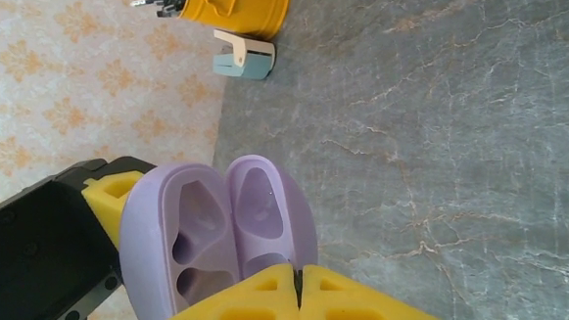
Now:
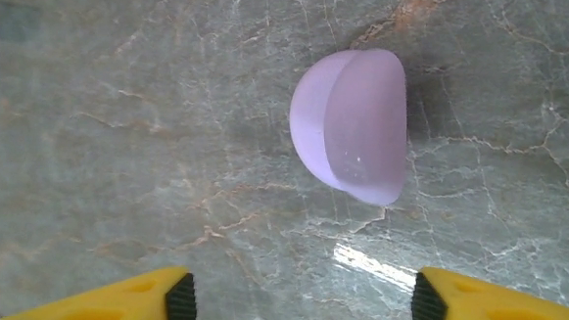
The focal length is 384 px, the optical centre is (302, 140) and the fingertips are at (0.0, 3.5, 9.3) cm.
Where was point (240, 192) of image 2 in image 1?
[462, 218]
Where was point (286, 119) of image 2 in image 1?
[519, 164]
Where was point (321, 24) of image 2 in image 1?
[568, 95]
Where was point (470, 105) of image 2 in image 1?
out of view
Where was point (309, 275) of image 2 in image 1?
[519, 299]
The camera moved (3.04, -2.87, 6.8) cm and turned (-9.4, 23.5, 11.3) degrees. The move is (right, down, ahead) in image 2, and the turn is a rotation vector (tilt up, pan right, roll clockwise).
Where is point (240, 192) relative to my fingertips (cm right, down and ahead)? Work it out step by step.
Match in image 1: (462, 218)
Lens distortion: small
Corrected for the turn = (462, 218) rotated by (9.4, -23.5, -11.3) degrees = (301, 135)
Parallax in x = 301 - 240 = 61 px
Pixels from centre = 301 - 302 = -1 px
Depth = (focal length * move right - pixels from centre * move ahead) / parallax = (384 * 3.04 - (-1) * 6.8) / 61 = (1167.36 - (-6.8)) / 61 = 1174.16 / 61 = 19.2 cm
Right of the camera = (x - centre x) * depth / focal length = (240 - 302) * 19.2 / 384 = -3.1 cm
Down from the camera = (y - centre y) * depth / focal length = (192 - 140) * 19.2 / 384 = 2.6 cm
From the fingertips = (right, down, depth) - fingertips = (-3.1, 2.6, 19.2) - (0.0, 3.5, 9.3) = (-3.1, -0.9, 9.9) cm
Would closing now pinch that exact spot? no
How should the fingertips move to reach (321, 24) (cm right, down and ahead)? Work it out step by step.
Match in image 1: (568, 95)
Lens distortion: too large to triangulate
Depth ~ 14.9 cm
Right of the camera = (x - centre x) * depth / focal length = (321 - 302) * 14.9 / 384 = 0.7 cm
Down from the camera = (y - centre y) * depth / focal length = (24 - 140) * 14.9 / 384 = -4.5 cm
From the fingertips = (right, down, depth) - fingertips = (0.7, -4.5, 14.9) - (0.0, 3.5, 9.3) = (0.7, -8.0, 5.6) cm
Would closing now pinch that exact spot? no
